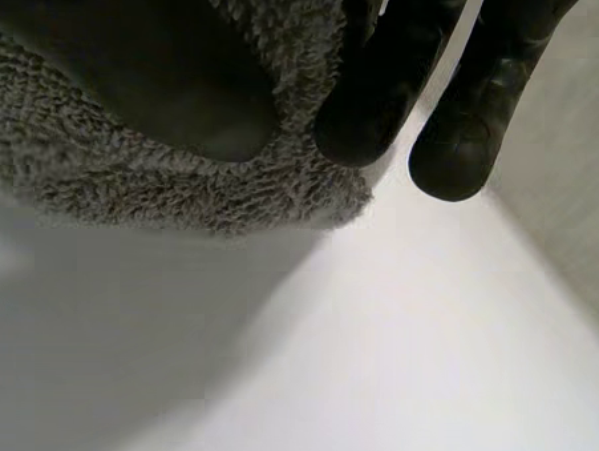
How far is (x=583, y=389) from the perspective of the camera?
17.62 inches

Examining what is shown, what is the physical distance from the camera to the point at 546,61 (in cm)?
57.4

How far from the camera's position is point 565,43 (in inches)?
22.08

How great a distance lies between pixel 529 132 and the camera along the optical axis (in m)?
0.601

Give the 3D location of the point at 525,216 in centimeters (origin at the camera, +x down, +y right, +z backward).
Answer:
(-1.1, 26.8, -62.7)

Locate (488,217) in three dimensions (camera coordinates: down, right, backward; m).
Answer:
(-0.009, 0.202, -0.566)

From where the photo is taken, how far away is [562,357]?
1.507ft

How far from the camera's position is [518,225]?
0.630 metres

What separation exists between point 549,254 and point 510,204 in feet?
0.241

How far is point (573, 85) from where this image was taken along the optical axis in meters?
0.568

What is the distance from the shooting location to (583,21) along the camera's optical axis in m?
0.548

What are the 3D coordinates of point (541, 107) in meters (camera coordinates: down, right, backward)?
(-0.133, 0.272, -0.588)

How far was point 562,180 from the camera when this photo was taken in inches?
23.52
